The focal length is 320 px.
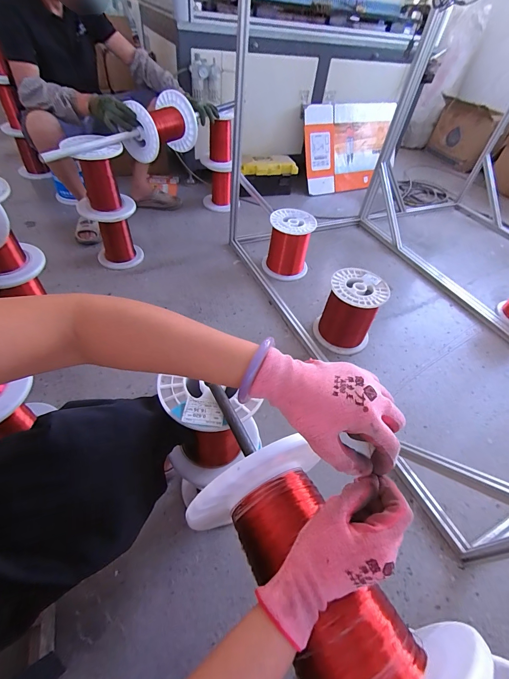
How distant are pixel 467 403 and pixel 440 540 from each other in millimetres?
467

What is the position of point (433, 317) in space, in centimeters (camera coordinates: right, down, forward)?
(74.5, -9.3, 131.7)

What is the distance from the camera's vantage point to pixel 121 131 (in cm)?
114.8

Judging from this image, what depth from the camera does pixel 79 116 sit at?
1195mm

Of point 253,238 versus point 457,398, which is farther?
point 253,238

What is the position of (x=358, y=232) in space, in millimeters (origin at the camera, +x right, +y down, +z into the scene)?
(565, -584, 1720)

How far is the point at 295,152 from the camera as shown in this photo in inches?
77.60

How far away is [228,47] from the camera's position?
144.6cm

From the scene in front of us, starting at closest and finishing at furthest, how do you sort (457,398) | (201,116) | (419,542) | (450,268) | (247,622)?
(247,622) < (419,542) < (457,398) < (201,116) < (450,268)

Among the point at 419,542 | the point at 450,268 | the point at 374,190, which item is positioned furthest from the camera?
the point at 374,190

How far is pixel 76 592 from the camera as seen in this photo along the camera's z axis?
2.126 feet

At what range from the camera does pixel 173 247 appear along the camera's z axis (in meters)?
1.49

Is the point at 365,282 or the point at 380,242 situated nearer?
the point at 365,282

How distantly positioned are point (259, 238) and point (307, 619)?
1.52 metres

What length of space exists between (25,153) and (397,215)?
212.9 centimetres

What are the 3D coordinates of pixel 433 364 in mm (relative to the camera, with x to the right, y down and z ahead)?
(642, 91, 1136)

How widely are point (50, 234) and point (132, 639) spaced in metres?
1.54

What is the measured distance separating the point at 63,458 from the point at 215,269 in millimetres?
1127

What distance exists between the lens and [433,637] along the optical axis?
31.3cm

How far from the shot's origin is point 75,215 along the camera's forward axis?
1578mm

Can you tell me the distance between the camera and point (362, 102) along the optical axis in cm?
188.0

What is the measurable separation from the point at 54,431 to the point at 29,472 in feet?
0.17
